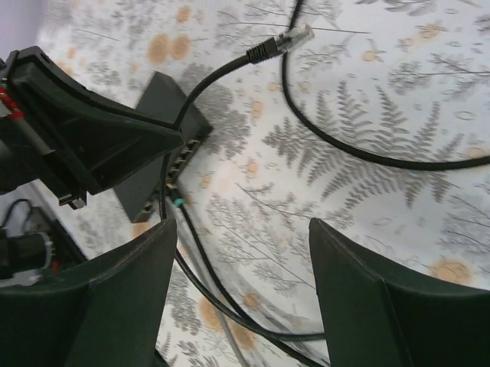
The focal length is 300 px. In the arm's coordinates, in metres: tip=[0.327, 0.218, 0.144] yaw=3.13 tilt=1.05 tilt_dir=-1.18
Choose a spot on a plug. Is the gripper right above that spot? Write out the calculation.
Plug: at (280, 40)
Spot straight below the gripper: (330, 215)
Error right in the image ~ 0.000 m
Error up in the image ~ 0.112 m
Image right, in the arm's axes = (cos(yaw), sin(yaw)) = (cos(3.13), sin(3.13)) = (-1.000, 0.012)
Image up, in the arm's axes = (-sin(yaw), cos(yaw)) = (-0.012, -1.000)
Move = error right * image right + error up * image up = 0.000 * (-1.000, 0.012) + 0.112 * (-0.012, -1.000) = (-0.001, -0.112) m
Goal = tip + move = (0.327, 0.218) + (-0.001, -0.112) = (0.326, 0.106) m
Distance to move = sqrt((-0.001)**2 + (-0.112)**2) = 0.112 m
Lined up (within 0.02 m)? 0.112 >= 0.02, so no
